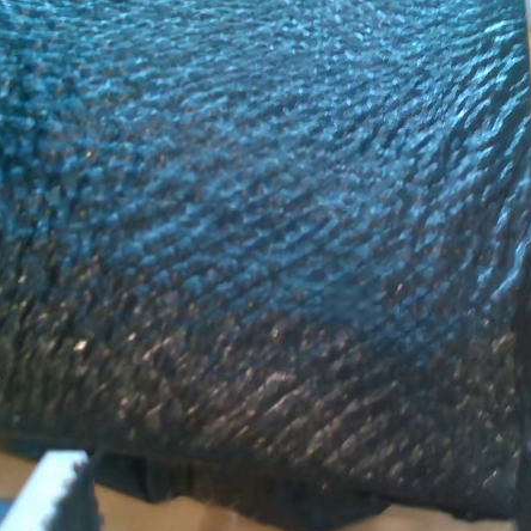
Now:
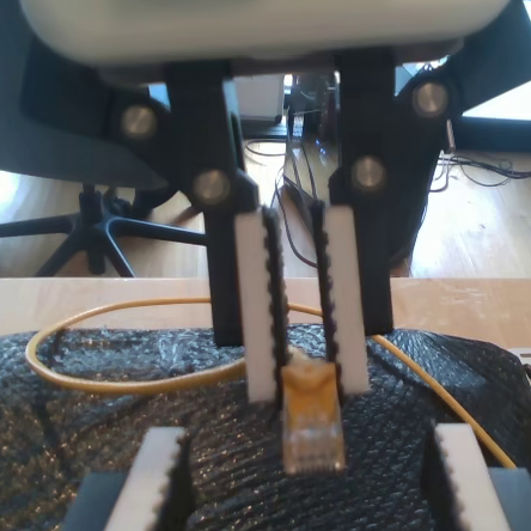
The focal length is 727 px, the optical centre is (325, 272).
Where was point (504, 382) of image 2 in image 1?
out of view
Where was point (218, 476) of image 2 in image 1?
out of view
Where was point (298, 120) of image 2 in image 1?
out of view
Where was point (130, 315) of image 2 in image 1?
out of view
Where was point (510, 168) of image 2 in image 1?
out of view
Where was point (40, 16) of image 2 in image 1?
out of view
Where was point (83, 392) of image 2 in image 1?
out of view
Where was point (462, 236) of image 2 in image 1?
out of view
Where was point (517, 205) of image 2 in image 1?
out of view
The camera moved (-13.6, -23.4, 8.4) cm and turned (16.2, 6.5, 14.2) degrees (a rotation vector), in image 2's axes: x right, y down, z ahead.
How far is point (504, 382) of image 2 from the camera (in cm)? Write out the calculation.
Same point in image 1: out of view, so can't triangulate
Estimated depth ≈ 56.2 cm
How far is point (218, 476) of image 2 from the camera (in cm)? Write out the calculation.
Same point in image 1: out of view, so can't triangulate
Estimated depth ≈ 46.4 cm
